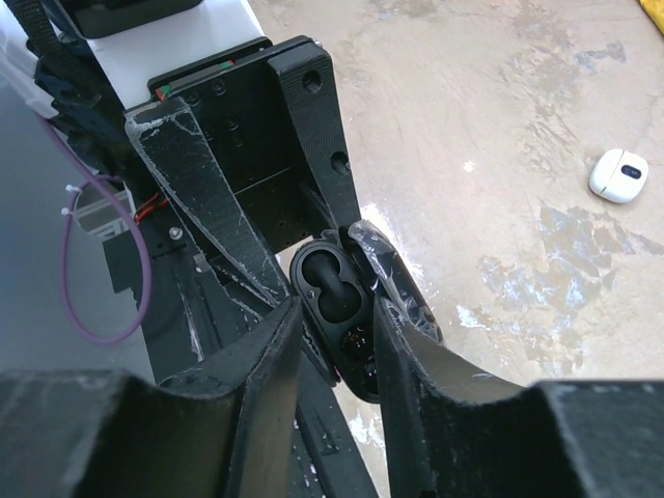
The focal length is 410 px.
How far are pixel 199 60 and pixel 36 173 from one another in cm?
47.4

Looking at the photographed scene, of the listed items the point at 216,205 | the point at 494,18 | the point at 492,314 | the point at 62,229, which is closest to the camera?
the point at 216,205

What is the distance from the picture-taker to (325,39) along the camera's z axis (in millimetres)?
529

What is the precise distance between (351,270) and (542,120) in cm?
39.2

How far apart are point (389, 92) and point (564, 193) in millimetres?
226

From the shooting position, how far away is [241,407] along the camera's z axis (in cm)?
6.4

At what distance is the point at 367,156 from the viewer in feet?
1.491

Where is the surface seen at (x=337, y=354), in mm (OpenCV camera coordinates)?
(-1, 37, 154)

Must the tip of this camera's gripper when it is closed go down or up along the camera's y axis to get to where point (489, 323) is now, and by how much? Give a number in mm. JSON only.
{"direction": "down", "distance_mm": 44}

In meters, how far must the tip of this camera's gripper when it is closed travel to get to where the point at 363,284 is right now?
0.015

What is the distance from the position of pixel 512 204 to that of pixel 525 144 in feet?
0.250

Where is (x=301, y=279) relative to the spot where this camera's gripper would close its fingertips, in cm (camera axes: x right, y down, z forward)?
(-1.3, -0.9, 0.6)

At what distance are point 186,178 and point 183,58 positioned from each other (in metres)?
0.045

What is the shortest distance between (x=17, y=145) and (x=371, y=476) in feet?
1.891

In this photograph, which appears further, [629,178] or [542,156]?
[542,156]

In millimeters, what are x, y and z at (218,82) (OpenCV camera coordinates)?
(-43, -61, 144)

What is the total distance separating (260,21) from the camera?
21.90 inches

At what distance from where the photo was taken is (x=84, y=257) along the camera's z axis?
1.454 feet

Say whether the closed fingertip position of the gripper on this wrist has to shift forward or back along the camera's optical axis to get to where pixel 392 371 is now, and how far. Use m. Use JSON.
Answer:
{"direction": "back", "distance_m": 0.050}

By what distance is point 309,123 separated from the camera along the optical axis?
6.07 inches

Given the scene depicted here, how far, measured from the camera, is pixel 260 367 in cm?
8.3

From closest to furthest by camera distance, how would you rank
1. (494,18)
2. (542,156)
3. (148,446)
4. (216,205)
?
(148,446)
(216,205)
(542,156)
(494,18)

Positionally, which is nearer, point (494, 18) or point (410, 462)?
point (410, 462)

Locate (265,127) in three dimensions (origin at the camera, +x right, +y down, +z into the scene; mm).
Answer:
(-30, -52, 164)

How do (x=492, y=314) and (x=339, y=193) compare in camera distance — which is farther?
(x=492, y=314)

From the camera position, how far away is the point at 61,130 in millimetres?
339

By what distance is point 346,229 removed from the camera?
0.155 meters
